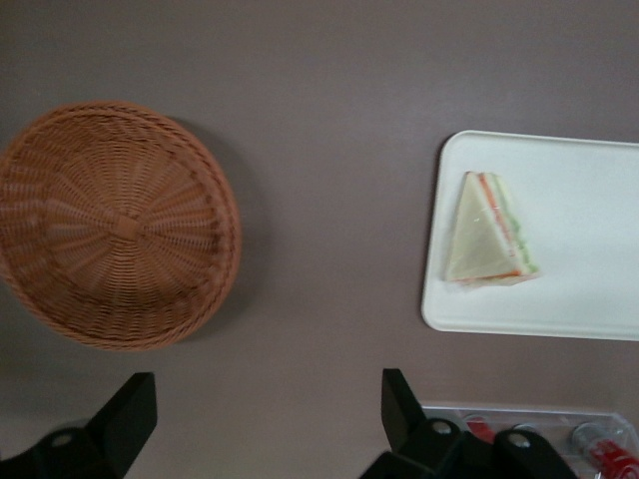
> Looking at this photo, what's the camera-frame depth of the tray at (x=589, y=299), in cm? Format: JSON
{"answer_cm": 53.4}
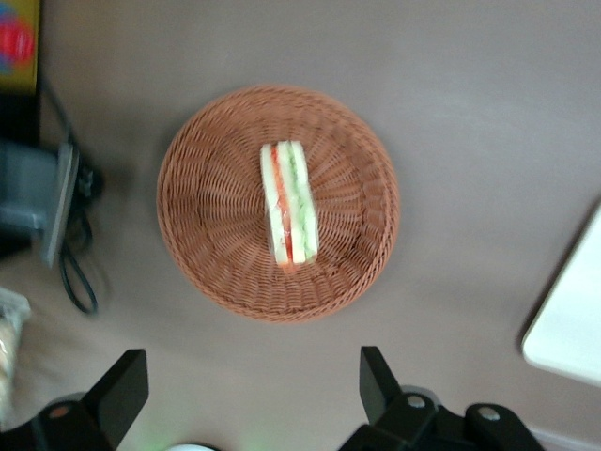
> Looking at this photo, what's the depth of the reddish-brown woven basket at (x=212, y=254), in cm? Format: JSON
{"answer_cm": 49.8}
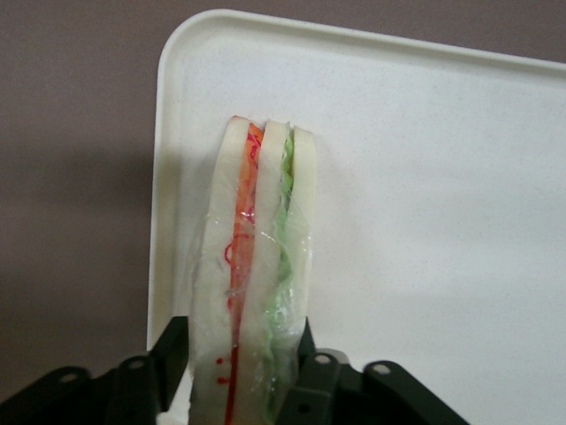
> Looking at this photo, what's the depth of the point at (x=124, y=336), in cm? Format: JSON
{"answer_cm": 22.2}
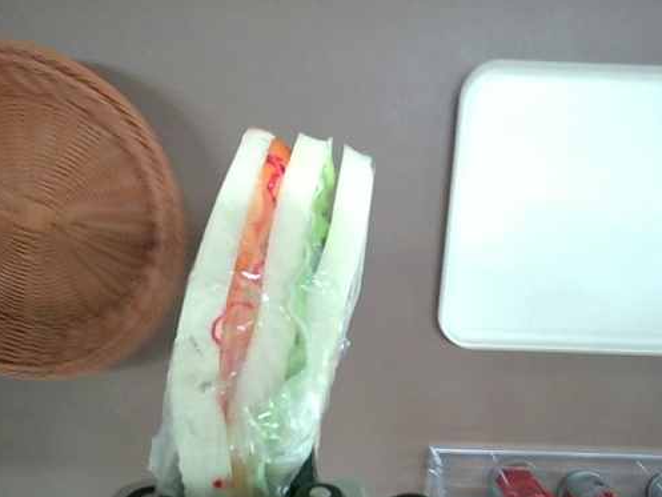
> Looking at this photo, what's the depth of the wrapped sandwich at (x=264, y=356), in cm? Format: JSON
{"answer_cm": 12.7}
